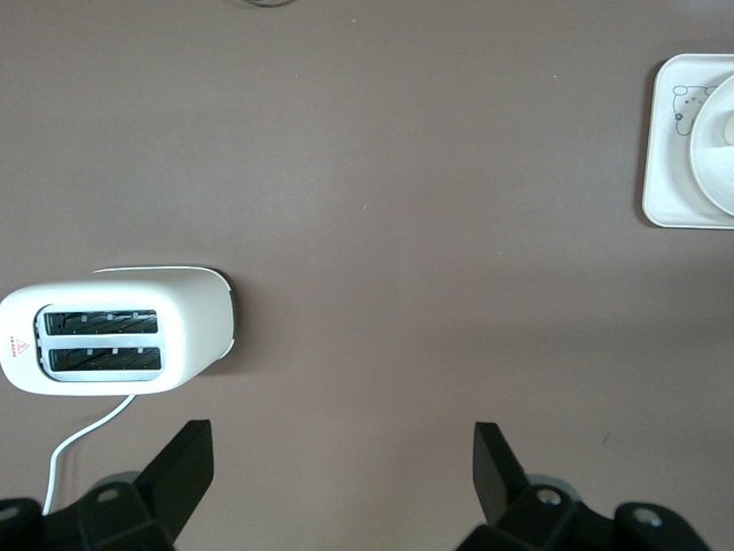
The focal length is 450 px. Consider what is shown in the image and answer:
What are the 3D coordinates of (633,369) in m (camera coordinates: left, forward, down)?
(-0.373, 0.625, 0.125)

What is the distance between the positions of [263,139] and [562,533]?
603mm

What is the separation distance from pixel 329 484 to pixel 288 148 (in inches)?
19.28

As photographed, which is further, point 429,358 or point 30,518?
point 429,358

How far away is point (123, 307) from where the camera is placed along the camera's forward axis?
480 mm

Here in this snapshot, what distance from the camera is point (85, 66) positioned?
1.991 ft

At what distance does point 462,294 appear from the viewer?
2.042 feet

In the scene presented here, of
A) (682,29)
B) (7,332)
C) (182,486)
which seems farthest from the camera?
(682,29)

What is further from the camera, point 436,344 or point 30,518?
point 436,344

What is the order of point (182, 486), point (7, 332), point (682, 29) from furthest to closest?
point (682, 29)
point (7, 332)
point (182, 486)

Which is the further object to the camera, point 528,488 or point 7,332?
point 7,332

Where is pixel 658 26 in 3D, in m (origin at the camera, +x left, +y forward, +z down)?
(-0.378, 0.578, -0.332)

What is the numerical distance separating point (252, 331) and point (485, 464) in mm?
543

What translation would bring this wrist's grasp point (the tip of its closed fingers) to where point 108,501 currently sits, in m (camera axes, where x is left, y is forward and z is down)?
(0.050, -0.062, -0.011)

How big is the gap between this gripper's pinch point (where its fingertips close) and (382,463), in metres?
0.530

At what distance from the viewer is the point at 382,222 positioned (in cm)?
61.6

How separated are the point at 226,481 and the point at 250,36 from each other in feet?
2.091

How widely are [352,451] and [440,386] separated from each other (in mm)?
162

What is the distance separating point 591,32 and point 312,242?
1.522ft

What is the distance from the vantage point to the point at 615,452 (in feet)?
2.095

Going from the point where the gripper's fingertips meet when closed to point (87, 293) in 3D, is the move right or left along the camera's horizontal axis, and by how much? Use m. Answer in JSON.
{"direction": "left", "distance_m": 0.298}

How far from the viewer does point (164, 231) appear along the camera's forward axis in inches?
24.69

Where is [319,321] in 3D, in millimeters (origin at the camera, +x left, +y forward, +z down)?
(73, 633, 59)

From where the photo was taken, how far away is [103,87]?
60.9 centimetres

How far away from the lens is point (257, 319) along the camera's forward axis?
63.6cm

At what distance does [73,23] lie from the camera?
0.601 m

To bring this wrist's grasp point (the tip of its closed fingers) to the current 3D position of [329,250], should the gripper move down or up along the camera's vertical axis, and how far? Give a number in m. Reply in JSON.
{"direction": "up", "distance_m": 0.104}
